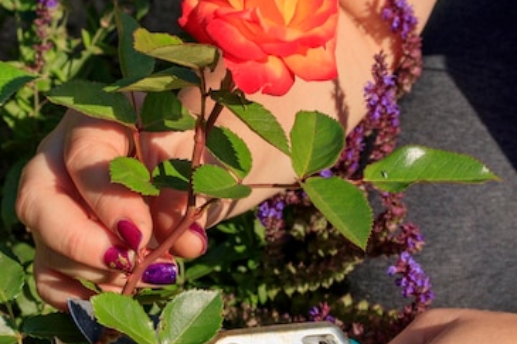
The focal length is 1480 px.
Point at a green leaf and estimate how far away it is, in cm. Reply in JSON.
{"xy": [425, 169], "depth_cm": 59.5}
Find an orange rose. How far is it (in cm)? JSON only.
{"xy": [266, 12], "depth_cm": 52.6}
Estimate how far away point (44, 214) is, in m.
0.668
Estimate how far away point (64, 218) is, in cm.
65.4
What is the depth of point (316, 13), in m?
0.529
